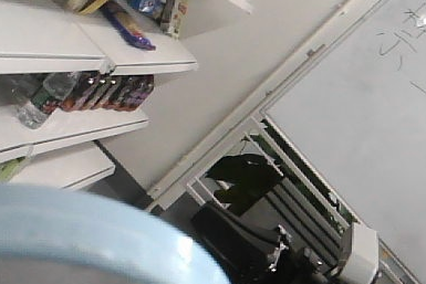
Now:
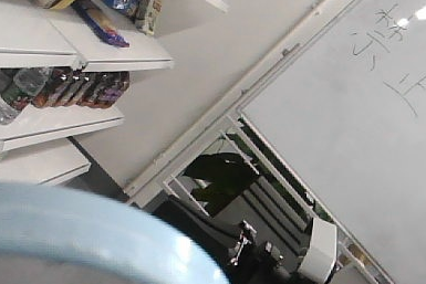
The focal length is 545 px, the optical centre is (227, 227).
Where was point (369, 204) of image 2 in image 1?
[395, 206]
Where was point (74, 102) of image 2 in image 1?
[100, 105]
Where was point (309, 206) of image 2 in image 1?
[333, 207]
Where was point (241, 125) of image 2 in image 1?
[265, 126]
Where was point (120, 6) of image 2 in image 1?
[145, 8]
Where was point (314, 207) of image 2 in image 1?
[338, 207]
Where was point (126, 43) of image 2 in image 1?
[152, 46]
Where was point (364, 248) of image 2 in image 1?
[389, 249]
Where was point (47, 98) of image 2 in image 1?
[74, 102]
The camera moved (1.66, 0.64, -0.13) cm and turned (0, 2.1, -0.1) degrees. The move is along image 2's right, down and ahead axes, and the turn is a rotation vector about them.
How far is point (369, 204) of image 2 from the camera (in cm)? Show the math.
Match in image 1: (395, 206)
Lens distortion: small
Without the rotation = (395, 206) rotated by (0, -2.1, 0.1) degrees = (373, 206)
Shift in x = 373 - 369 = 4 px, too small to triangulate
Depth ≈ 203.4 cm
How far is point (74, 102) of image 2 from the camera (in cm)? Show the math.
Match in image 1: (100, 105)
Lens distortion: small
Without the rotation = (100, 105) rotated by (0, -2.1, 0.1) degrees = (79, 104)
Shift in x = 79 - 74 = 5 px, too small to triangulate
Depth ≈ 178.9 cm
